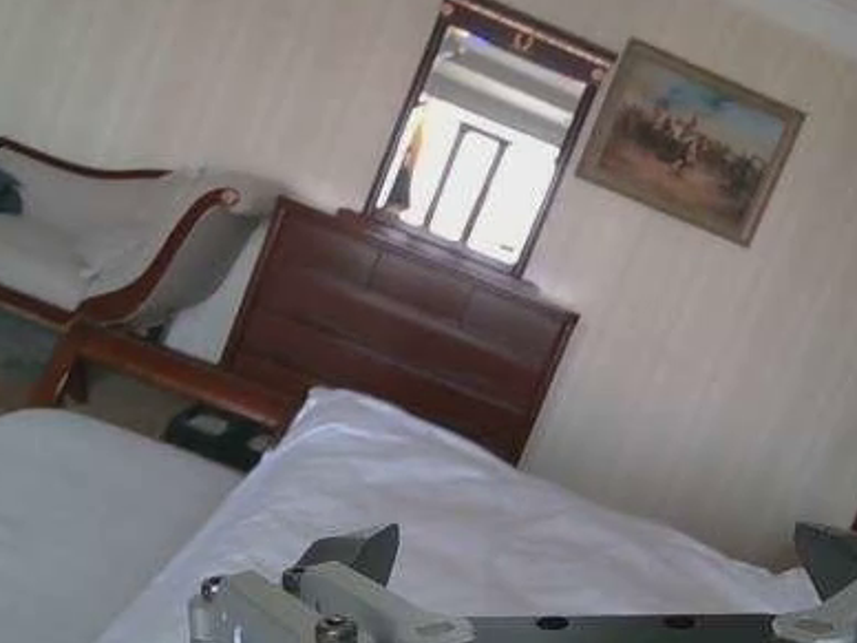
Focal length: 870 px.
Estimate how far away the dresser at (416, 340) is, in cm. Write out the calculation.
Physical span ≈ 114.9 cm
Opposite edges: (251, 274), (547, 392)
Span in pixels = √((547 − 251)² + (392 − 274)²) = 319 px
Distance from the camera = focal length × physical span / span in pixels = 870 × 114.9 / 319 = 313.4 cm
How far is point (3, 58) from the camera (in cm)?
336.0
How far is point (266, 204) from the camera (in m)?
3.00
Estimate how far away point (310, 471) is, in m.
1.28
